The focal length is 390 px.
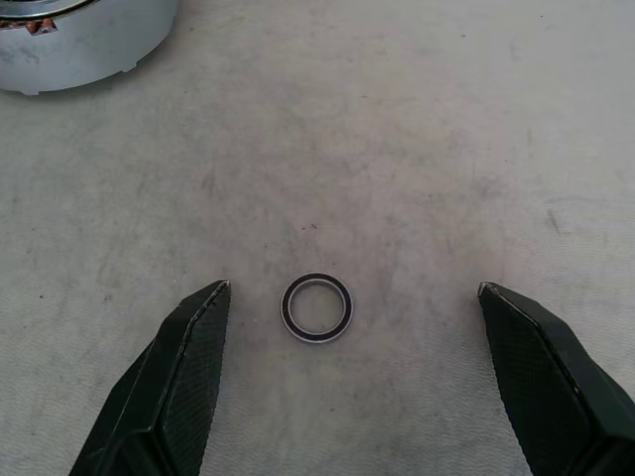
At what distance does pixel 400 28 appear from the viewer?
6.06 inches

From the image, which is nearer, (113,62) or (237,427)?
(237,427)

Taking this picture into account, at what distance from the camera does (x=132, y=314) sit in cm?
10.6

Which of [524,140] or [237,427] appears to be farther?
[524,140]

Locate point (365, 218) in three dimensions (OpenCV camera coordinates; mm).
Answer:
(16, -6, 118)

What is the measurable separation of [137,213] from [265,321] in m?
0.053

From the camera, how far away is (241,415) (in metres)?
0.095

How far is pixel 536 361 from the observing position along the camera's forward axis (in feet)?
0.248

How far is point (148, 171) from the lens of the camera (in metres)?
0.126

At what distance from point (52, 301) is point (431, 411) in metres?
0.104

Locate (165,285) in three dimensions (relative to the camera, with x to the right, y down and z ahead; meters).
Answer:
(-0.041, 0.013, 0.110)

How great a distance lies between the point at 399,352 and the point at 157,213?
0.081 metres

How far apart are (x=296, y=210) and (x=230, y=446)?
0.215 feet

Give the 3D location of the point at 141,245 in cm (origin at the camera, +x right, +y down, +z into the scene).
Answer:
(-5.0, 0.2, 11.5)

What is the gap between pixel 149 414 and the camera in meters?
0.062

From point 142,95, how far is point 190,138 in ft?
0.092

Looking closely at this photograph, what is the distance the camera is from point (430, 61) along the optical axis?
0.479 feet

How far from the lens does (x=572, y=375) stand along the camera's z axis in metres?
0.067

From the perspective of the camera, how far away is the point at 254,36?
6.03 inches

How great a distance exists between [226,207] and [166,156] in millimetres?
29

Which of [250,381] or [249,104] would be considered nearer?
[250,381]
